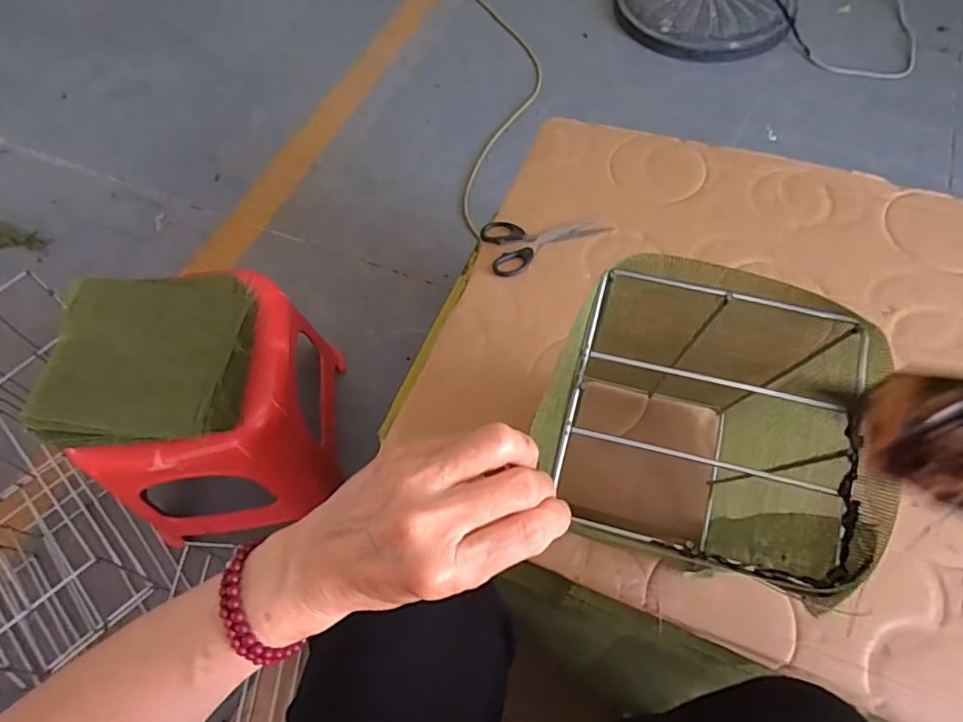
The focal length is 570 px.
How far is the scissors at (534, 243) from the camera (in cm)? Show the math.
Edge pixels: (480, 233), (613, 229)
True span across the view ~ 15.7 cm
Span in the image = sqrt((613 - 480)**2 + (233 - 229)**2) = 133 px
Depth = focal length * true span / span in the image = 570 * 15.7 / 133 = 67.3 cm
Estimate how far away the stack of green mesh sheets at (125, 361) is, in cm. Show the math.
Edge pixels: (27, 397), (243, 397)
True span across the view ~ 24.6 cm
Span in the image = 243 - 27 = 216 px
Depth = focal length * true span / span in the image = 570 * 24.6 / 216 = 64.9 cm
